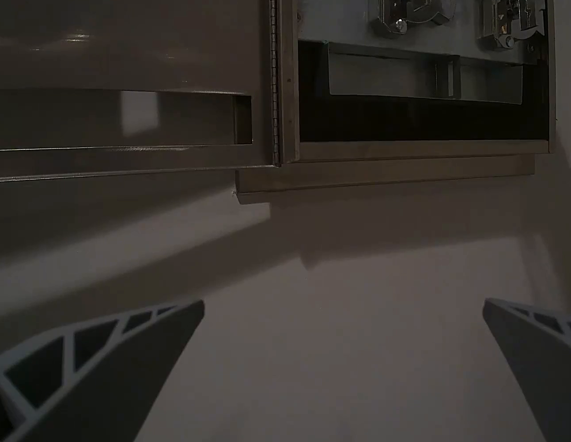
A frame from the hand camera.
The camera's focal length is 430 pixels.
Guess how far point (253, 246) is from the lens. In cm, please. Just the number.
36.5

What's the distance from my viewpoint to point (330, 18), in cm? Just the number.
31.9

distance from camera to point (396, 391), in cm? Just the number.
43.6

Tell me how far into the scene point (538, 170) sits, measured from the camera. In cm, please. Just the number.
46.5

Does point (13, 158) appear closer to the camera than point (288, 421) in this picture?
Yes.

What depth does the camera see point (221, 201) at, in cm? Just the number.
35.0

